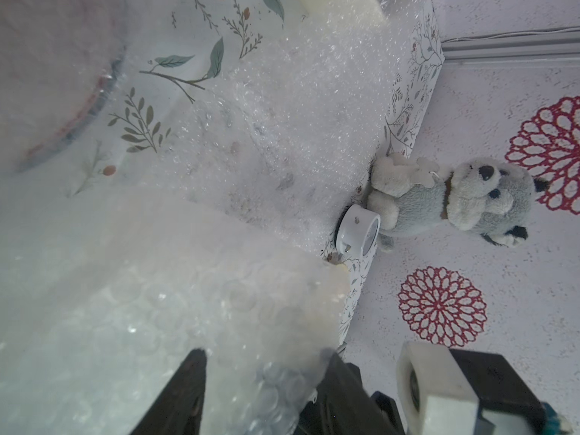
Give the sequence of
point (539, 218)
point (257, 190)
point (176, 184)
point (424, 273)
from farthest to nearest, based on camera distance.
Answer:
point (424, 273), point (539, 218), point (257, 190), point (176, 184)

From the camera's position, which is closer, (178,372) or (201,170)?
(178,372)

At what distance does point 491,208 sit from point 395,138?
7.57 inches

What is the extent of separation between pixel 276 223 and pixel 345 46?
185mm

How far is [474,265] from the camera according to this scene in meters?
0.596

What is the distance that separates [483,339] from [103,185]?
73.6cm

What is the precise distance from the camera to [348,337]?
0.752 meters

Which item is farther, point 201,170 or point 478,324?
point 478,324

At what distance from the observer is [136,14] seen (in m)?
0.136

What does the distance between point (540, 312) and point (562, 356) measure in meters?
0.076

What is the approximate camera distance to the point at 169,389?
0.069 meters

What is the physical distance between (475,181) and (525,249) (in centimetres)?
29.3

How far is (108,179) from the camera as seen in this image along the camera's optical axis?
14.9 cm

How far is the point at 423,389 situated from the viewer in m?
0.125

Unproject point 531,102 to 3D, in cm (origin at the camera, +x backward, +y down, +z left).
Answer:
(-55.0, -21.4, -47.7)

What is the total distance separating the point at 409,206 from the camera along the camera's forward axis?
1.435 ft

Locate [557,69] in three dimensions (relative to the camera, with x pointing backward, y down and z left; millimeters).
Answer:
(-530, -263, -504)

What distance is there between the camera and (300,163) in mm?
293

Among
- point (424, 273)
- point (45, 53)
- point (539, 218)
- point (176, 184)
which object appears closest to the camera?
point (45, 53)

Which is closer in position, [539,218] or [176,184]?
[176,184]

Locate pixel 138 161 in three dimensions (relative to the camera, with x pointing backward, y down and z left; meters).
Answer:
(-0.160, -0.034, 0.101)

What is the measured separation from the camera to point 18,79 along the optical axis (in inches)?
4.22

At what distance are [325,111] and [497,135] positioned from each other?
1.604 ft
